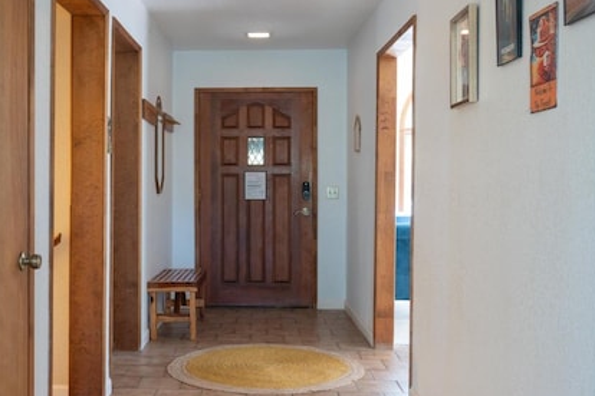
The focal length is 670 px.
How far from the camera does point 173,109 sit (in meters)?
6.00

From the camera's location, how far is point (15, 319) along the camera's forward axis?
210 centimetres

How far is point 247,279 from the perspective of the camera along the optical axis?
622 centimetres

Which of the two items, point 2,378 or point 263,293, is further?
point 263,293

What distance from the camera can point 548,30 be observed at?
193cm

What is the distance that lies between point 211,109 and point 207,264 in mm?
1443

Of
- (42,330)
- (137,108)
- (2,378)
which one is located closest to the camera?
(2,378)

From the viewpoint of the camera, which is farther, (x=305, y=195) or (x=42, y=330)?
(x=305, y=195)

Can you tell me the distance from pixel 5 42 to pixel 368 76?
10.9 ft

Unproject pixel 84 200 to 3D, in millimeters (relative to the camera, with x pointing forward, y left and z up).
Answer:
(3326, 1087, -11)

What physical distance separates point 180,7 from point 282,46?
1531mm

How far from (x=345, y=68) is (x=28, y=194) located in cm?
433

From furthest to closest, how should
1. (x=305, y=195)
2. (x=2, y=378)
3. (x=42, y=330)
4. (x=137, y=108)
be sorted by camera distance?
(x=305, y=195)
(x=137, y=108)
(x=42, y=330)
(x=2, y=378)

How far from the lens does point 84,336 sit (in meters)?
3.32

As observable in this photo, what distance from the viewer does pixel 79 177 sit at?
10.9 feet

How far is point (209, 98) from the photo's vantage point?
241 inches

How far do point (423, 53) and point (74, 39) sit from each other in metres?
1.78

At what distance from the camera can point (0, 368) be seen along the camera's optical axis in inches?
78.3

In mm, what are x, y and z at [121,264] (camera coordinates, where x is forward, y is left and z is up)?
(4319, 1158, -440)

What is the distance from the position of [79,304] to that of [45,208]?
106 cm

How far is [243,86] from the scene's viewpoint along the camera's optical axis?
6.09 metres

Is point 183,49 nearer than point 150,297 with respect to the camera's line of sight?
No

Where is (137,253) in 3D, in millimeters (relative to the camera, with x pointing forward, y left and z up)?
(4339, 1057, -365)
